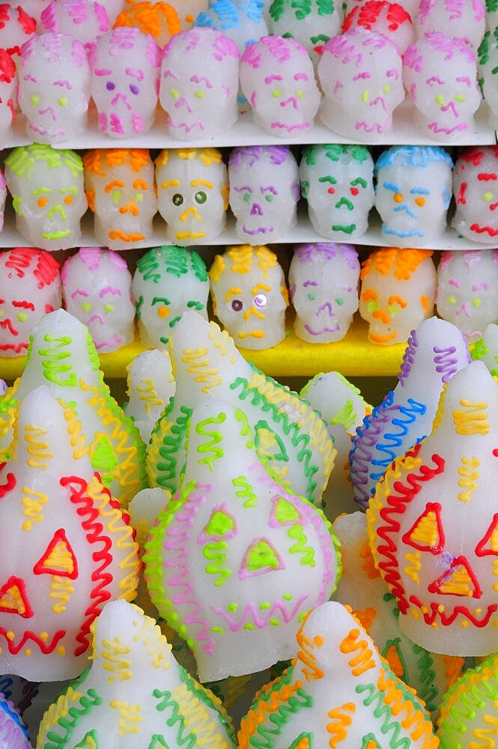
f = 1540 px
1. What's the actual width across the skull candy with yellow icing hair at (250, 295)?
A: 16.5 centimetres
B: 33.3 centimetres
C: 8.2 centimetres
D: 4.0 centimetres
D
2. how long is the white sugar skull at (200, 83)
A: 1.9 centimetres
B: 5.6 centimetres
C: 3.3 centimetres
B
3. Distance of the sugar skull candy at (360, 84) from the lens?
A: 149.6 centimetres
B: 78.5 centimetres
B
4. What does the skull candy with yellow icing hair at (250, 295) measure lengthwise?
A: 3.1 centimetres
B: 5.7 centimetres
B
5. How wide do my fingers need to spread to hold the white sugar skull at (200, 83)?
A: 5.5 centimetres
B: 10.9 centimetres
C: 7.7 centimetres
D: 3.9 centimetres
D
